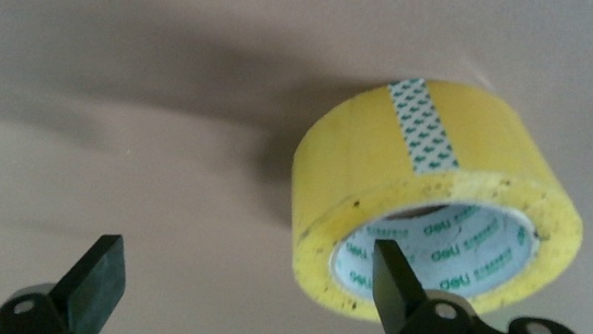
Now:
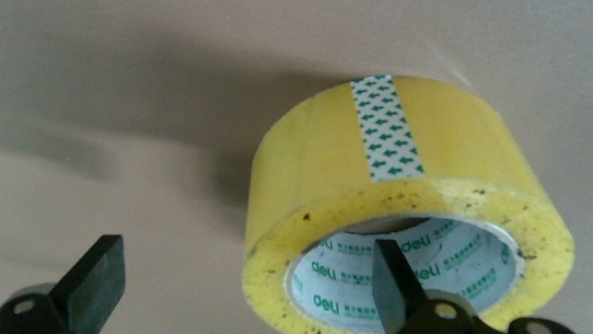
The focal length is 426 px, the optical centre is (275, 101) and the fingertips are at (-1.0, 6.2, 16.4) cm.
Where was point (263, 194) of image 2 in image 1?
[311, 182]
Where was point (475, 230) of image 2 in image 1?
[494, 215]
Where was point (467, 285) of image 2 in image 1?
[485, 263]
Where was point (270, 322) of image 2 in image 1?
[313, 295]
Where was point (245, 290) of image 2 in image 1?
[294, 267]
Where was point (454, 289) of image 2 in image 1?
[473, 268]
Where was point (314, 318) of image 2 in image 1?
[351, 292]
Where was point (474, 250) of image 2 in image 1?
[491, 232]
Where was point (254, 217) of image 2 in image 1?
[304, 202]
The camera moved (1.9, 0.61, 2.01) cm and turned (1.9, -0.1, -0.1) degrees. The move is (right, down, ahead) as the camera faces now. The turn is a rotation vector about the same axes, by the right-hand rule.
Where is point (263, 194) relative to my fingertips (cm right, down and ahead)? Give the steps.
Same point in image 1: (311, 182)
Lens distortion: small
Corrected for the turn = (311, 182) rotated by (-1.9, 0.1, 0.1) degrees = (312, 197)
Parallax in x = 312 - 263 = 49 px
Pixels from centre = 312 - 275 = 37 px
Depth = (focal length × move right - pixels from centre × move ahead) / parallax = (426 × 1.9 - 37 × 2.01) / 49 = (809.4 - 74.37) / 49 = 735.03 / 49 = 15.0 cm
Right of the camera = (x - centre x) × depth / focal length = (263 - 275) × 15.0 / 426 = -0.4 cm
Down from the camera = (y - centre y) × depth / focal length = (194 - 101) × 15.0 / 426 = 3.3 cm
Offset = (right, down, depth) - fingertips = (-0.4, 3.3, 15.0) - (-1.0, 6.2, 16.4) = (0.6, -2.9, -1.4) cm
Would the fingertips close on that exact spot? no
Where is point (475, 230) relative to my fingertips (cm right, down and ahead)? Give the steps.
Same point in image 1: (494, 215)
Lens distortion: small
Corrected for the turn = (494, 215) rotated by (-1.9, 0.1, 0.1) degrees = (497, 231)
Parallax in x = 497 - 475 = 22 px
Pixels from centre = 497 - 275 = 222 px
Depth = (focal length × move right - pixels from centre × move ahead) / parallax = (426 × 1.9 - 222 × 2.01) / 22 = (809.4 - 446.22) / 22 = 363.18 / 22 = 16.5 cm
Right of the camera = (x - centre x) × depth / focal length = (475 - 275) × 16.5 / 426 = 7.7 cm
Down from the camera = (y - centre y) × depth / focal length = (230 - 101) × 16.5 / 426 = 5.0 cm
Offset = (right, down, depth) - fingertips = (7.7, 5.0, 16.5) - (-1.0, 6.2, 16.4) = (8.7, -1.2, 0.1) cm
Would the fingertips close on that exact spot? no
